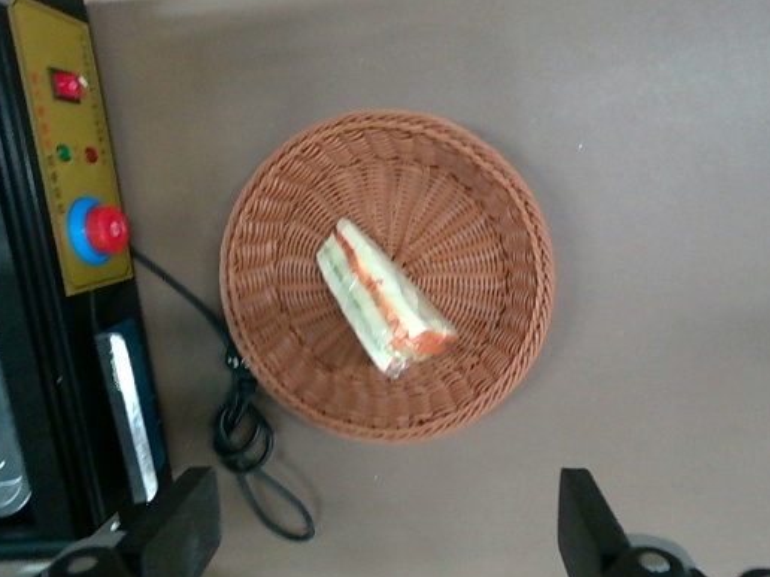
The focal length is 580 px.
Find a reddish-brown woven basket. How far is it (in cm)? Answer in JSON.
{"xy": [448, 209], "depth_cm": 53.3}
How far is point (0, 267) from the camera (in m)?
0.429
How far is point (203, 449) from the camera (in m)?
0.602
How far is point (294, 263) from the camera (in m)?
0.549
